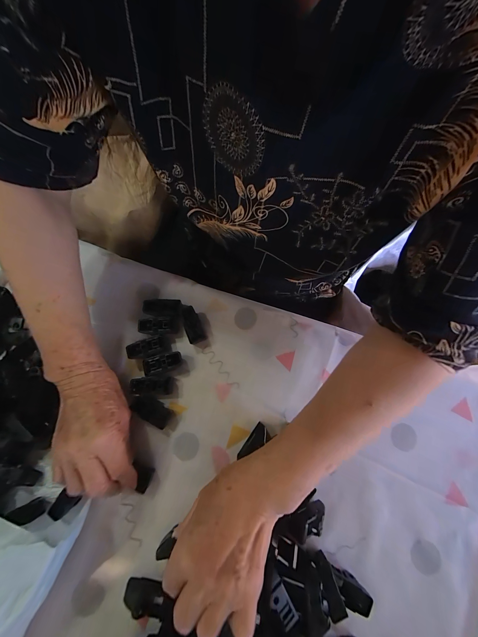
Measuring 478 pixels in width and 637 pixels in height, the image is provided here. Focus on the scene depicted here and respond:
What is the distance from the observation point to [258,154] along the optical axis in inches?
7.54

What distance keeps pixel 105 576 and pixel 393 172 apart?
0.48 m

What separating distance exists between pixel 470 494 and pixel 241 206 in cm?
42.8

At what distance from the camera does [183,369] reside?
1.050 feet

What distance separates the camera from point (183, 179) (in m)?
0.28

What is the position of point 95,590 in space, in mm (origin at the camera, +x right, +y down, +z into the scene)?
(-157, 298, 257)

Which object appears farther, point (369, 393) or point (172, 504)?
point (172, 504)

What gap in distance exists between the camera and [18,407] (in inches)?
10.92

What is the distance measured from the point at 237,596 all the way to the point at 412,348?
0.814 feet

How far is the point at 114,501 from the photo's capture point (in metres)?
0.28

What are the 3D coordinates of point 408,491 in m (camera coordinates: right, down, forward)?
(0.200, 0.204, 0.277)

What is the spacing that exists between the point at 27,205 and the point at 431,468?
530mm

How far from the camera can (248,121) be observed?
175 mm

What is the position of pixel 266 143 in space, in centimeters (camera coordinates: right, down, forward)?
(2.1, -13.6, 18.3)

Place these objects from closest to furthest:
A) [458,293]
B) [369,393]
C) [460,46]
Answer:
1. [460,46]
2. [458,293]
3. [369,393]

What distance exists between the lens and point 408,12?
0.11 metres

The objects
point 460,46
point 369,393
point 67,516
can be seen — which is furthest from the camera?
point 67,516

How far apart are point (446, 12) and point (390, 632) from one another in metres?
0.49

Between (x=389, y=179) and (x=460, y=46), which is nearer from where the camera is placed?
(x=460, y=46)

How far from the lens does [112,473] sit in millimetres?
245

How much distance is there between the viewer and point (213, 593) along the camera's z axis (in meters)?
0.19

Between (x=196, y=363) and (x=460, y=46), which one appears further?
(x=196, y=363)

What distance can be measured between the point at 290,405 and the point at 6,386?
0.35 m
